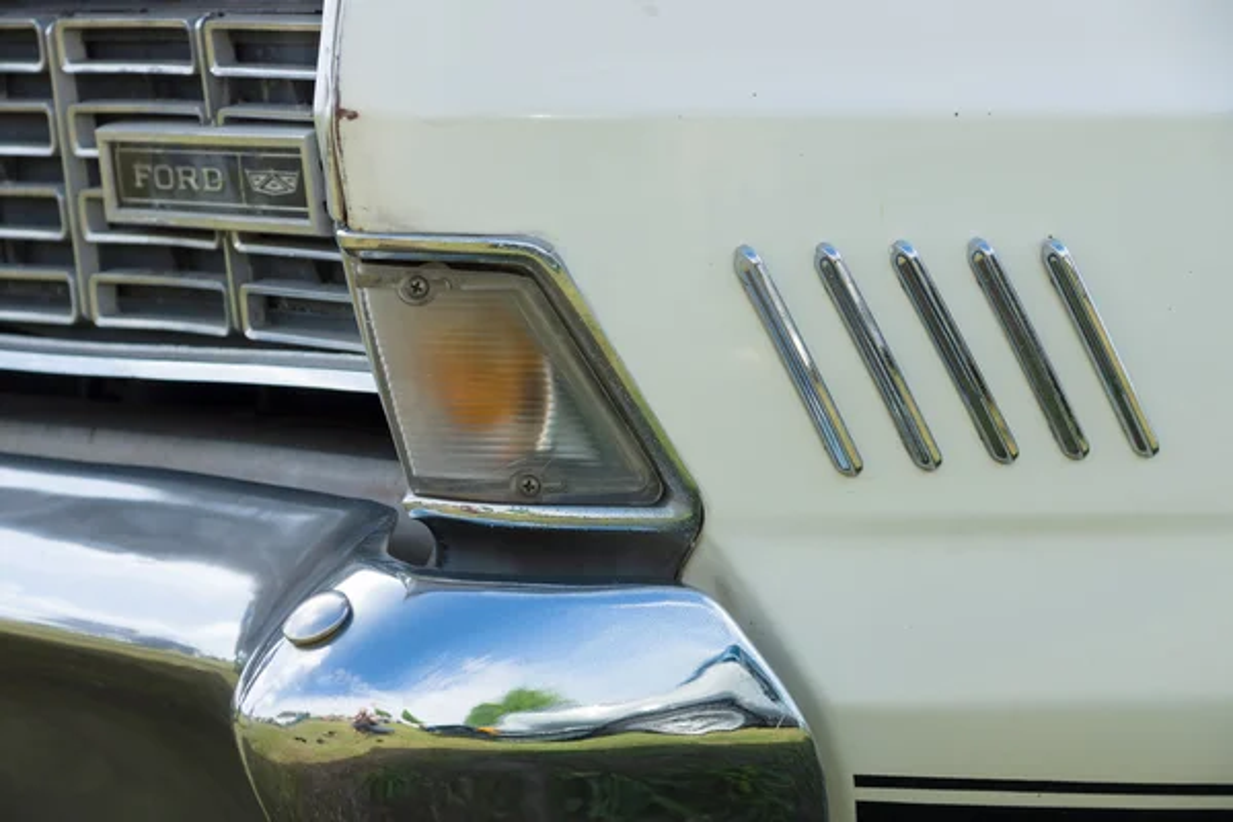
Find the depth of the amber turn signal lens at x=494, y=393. about 932mm
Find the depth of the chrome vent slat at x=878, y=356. about 884mm
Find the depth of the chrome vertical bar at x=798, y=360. about 887mm
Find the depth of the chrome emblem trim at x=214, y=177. about 1152mm
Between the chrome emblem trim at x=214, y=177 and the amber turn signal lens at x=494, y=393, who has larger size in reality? the amber turn signal lens
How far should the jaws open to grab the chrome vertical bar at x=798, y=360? about 13mm
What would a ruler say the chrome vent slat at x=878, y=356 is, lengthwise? about 110mm
